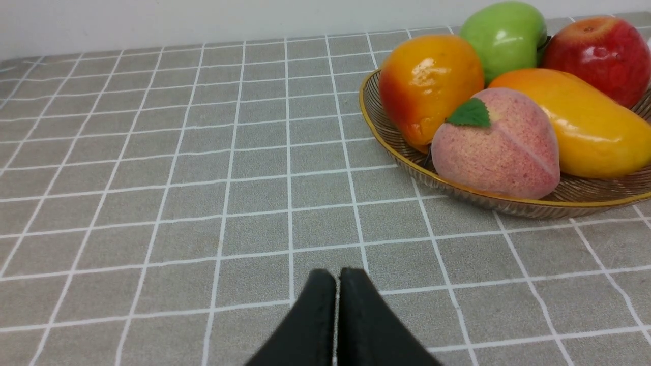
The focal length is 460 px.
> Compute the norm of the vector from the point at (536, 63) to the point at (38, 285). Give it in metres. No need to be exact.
0.40
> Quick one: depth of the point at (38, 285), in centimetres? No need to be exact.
29
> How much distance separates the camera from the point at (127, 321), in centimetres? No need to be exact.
27
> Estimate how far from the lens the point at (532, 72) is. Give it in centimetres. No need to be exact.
34
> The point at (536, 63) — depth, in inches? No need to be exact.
15
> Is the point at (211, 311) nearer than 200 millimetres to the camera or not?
no
